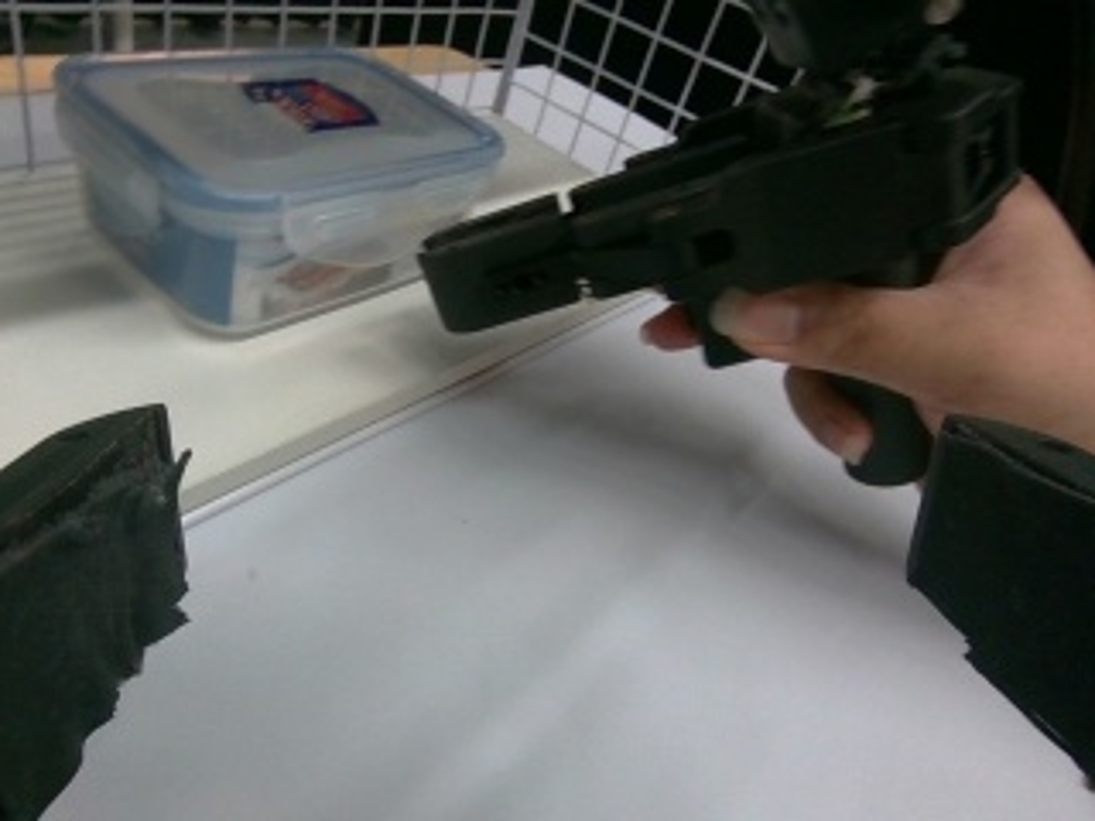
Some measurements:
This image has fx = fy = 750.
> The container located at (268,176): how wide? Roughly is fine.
0.13 meters
